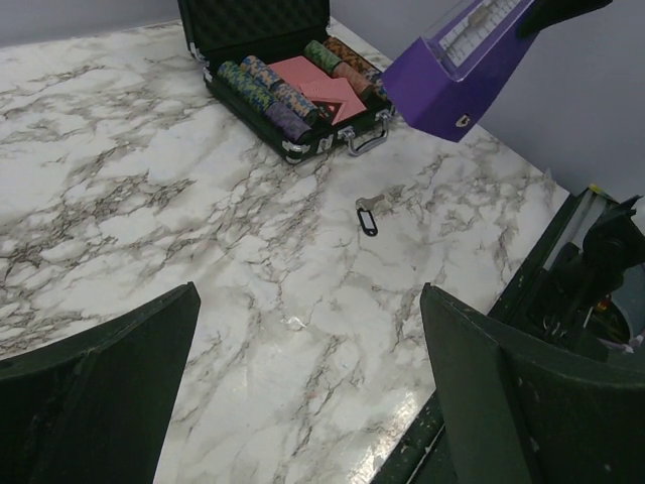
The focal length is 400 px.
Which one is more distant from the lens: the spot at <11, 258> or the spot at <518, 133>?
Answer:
As for the spot at <11, 258> and the spot at <518, 133>, the farther away is the spot at <518, 133>.
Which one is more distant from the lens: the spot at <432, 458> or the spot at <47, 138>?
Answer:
As for the spot at <432, 458> and the spot at <47, 138>, the farther away is the spot at <47, 138>.
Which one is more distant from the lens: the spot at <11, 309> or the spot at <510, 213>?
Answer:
As for the spot at <11, 309> and the spot at <510, 213>, the farther away is the spot at <510, 213>.
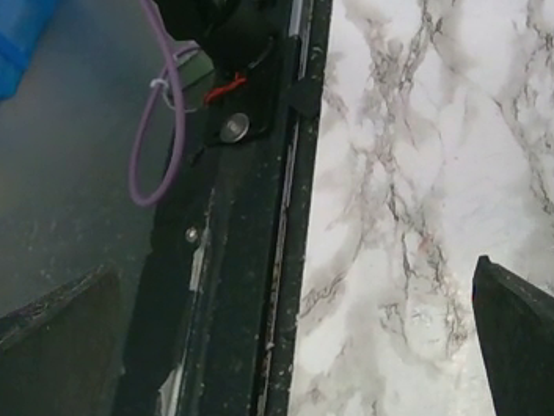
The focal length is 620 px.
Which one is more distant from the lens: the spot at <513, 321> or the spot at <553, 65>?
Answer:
As for the spot at <513, 321> and the spot at <553, 65>, the farther away is the spot at <553, 65>.
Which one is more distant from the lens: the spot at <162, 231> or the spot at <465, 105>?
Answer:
As for the spot at <162, 231> and the spot at <465, 105>, the farther away is the spot at <162, 231>.
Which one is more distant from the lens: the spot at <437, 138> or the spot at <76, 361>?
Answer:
As for the spot at <437, 138> and the spot at <76, 361>, the farther away is the spot at <437, 138>.
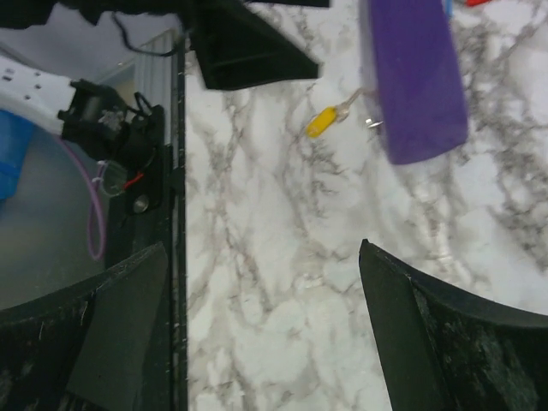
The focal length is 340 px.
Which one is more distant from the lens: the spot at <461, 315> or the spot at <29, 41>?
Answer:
As for the spot at <461, 315> and the spot at <29, 41>, the farther away is the spot at <29, 41>.
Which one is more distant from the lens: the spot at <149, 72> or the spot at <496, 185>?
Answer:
As for the spot at <149, 72> and the spot at <496, 185>, the farther away is the spot at <149, 72>.
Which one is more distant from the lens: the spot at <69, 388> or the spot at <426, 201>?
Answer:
As for the spot at <69, 388> and the spot at <426, 201>, the farther away is the spot at <426, 201>.
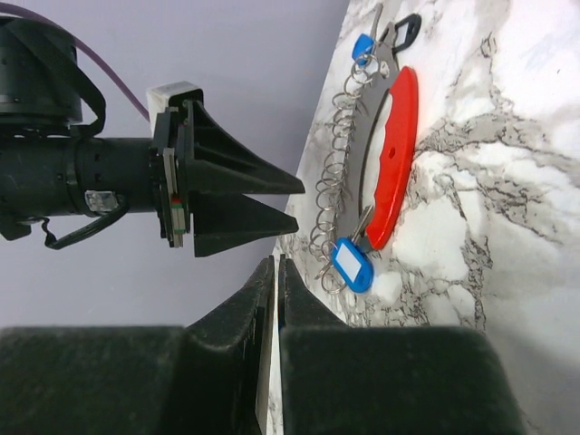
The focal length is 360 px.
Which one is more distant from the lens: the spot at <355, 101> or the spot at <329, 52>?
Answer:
As for the spot at <355, 101> and the spot at <329, 52>, the farther away is the spot at <329, 52>.
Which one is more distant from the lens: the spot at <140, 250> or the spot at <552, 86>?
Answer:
As for the spot at <140, 250> and the spot at <552, 86>, the farther away is the spot at <140, 250>.
